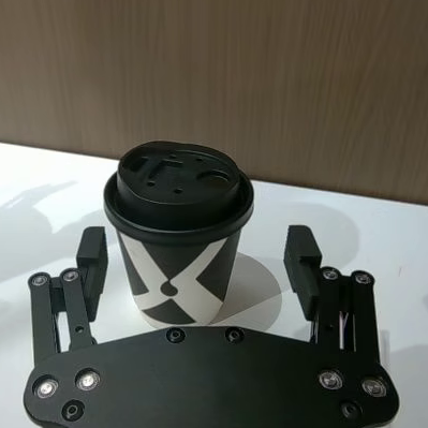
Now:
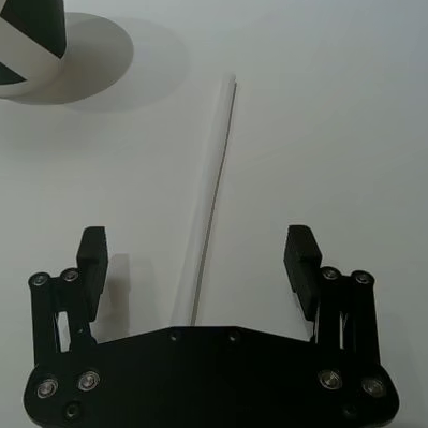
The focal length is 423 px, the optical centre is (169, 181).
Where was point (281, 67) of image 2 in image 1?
[425, 324]
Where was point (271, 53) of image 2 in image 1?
[412, 307]
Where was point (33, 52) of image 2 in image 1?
[208, 301]
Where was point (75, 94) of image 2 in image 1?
hidden
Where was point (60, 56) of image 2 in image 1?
[223, 299]
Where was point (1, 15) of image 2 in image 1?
[196, 279]
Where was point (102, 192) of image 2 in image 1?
out of view
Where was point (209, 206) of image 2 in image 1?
out of view
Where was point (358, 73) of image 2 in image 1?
out of view
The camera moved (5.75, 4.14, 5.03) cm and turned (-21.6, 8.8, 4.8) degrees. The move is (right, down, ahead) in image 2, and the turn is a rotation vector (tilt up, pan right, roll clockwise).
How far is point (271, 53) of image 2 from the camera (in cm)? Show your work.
In image 1: (412, 307)
Lens distortion: small
Corrected for the turn = (412, 307) rotated by (21.6, -8.8, -4.8) degrees = (328, 125)
Parallax in y = 125 - 53 = 72 px
Pixels from centre = 125 - 181 = -56 px
Depth = (focal length * move down - pixels from centre * move ahead) / parallax = (423 * 4.14 - (-56) * 5.03) / 72 = (1751.22 - (-281.68)) / 72 = 2032.9 / 72 = 28.2 cm
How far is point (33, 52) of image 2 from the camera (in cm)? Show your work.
In image 1: (208, 301)
Lens distortion: small
Corrected for the turn = (208, 301) rotated by (21.6, -8.8, -4.8) degrees = (145, 137)
Parallax in x = 145 - 33 = 112 px
Pixels from centre = 145 - 169 = -24 px
Depth = (focal length * move right - pixels from centre * move ahead) / parallax = (423 * 5.75 - (-24) * 5.03) / 112 = (2432.25 - (-120.72)) / 112 = 2552.97 / 112 = 22.8 cm
